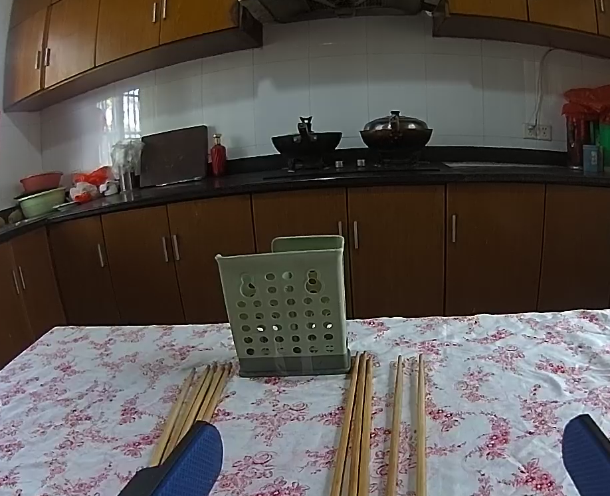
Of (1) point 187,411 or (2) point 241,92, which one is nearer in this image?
(1) point 187,411

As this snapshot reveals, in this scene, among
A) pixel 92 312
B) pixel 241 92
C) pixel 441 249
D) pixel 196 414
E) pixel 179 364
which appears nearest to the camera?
pixel 196 414

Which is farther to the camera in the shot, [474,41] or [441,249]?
[474,41]

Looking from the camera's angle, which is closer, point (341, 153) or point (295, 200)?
point (295, 200)

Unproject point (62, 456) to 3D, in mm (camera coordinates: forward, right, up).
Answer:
(313, -251, -185)

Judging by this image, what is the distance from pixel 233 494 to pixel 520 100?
83.98 inches

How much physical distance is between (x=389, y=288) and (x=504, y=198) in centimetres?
57.1

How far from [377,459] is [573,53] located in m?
2.297

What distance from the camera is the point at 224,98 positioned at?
2.057 metres

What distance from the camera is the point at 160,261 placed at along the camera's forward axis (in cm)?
169.3

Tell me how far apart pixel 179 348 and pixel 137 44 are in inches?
68.99

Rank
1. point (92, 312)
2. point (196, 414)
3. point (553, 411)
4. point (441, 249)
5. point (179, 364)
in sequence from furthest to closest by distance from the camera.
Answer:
point (92, 312), point (441, 249), point (179, 364), point (196, 414), point (553, 411)

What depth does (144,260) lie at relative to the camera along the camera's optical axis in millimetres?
1706

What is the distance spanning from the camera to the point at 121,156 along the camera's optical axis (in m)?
2.098

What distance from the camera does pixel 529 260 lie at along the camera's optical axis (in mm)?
1451

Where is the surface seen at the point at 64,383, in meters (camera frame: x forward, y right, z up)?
(0.449, -0.324, -0.158)

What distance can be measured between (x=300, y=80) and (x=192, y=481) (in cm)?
209.3

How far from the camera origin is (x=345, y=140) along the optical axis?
2.001 metres

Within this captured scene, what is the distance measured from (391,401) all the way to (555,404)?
0.161 meters

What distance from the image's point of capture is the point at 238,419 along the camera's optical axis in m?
0.363

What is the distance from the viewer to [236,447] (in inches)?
12.68

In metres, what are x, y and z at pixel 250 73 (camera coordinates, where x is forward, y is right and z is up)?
(2.008, -0.316, 0.909)

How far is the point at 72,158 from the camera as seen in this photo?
2281mm
